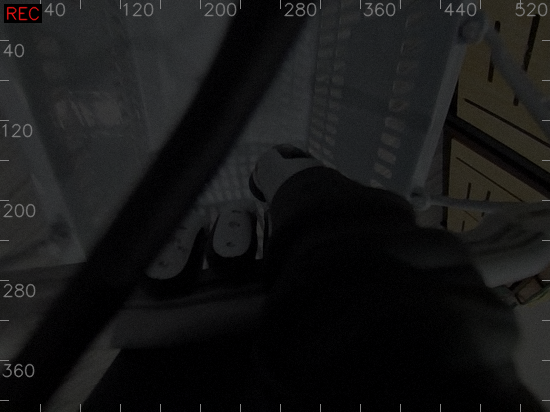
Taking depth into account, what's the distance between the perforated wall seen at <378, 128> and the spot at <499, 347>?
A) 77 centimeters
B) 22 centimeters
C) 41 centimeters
B)

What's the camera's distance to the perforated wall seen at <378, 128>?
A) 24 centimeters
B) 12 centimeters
A)

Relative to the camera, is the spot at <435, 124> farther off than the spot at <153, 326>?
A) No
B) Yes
B)

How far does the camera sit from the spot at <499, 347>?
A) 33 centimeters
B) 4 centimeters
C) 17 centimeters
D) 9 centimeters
B)

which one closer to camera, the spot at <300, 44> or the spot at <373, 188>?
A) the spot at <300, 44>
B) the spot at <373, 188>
B)

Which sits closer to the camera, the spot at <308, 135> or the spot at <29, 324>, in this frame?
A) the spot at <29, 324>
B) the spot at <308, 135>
A)

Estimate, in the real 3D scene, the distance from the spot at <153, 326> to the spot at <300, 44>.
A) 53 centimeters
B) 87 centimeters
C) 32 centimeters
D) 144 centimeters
C)

